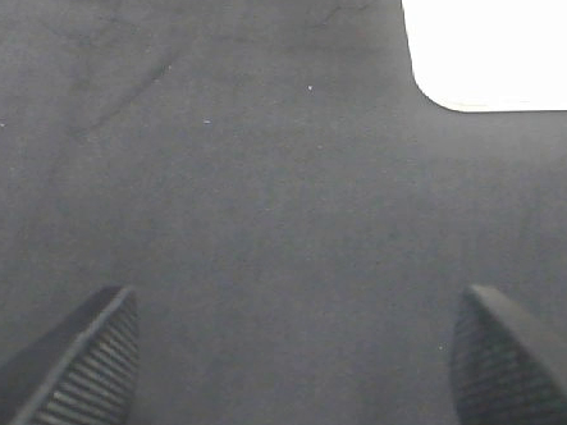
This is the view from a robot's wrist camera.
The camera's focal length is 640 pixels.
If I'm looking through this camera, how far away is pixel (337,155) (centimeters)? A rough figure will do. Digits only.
38
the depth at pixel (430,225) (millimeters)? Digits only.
359
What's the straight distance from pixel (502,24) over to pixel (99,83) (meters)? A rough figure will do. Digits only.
0.27
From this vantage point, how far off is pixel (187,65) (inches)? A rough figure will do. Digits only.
16
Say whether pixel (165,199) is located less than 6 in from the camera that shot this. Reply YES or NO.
NO
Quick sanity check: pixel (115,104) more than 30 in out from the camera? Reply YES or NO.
NO
